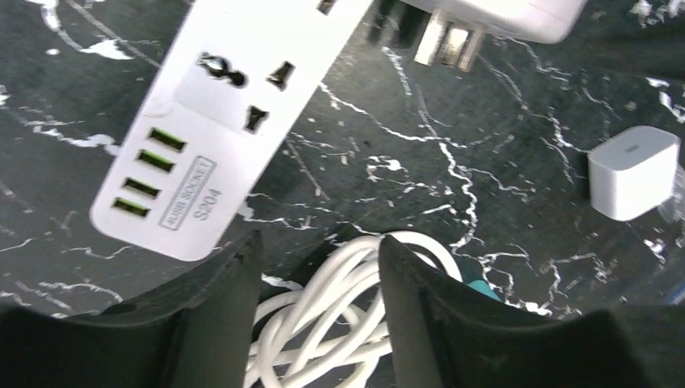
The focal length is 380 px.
What is the distance between the spot at (308, 45) and the spot at (181, 61), measured point to point (cm)? Tell me briefly.
Answer:
4.3 centimeters or so.
The spot at (128, 293) or the spot at (30, 144), farther from camera? Tell me briefly.
Answer:
I think the spot at (128, 293).
camera to the spot at (308, 45) distance pls
[cm] Tell me briefly.
Answer:
Around 13.3 centimeters.
Distance between the spot at (253, 165) and the spot at (371, 182) please
[cm] Tell me briefly.
Answer:
About 7.7 centimeters.
Based on this photo, what's the distance between the spot at (128, 293) and the spot at (672, 148) (cm)? Tell me briefly.
Answer:
Roughly 31.3 centimeters.
Judging by depth only, is the spot at (371, 182) nearer to the viewer than the spot at (181, 61)? True or false?
Answer:
false
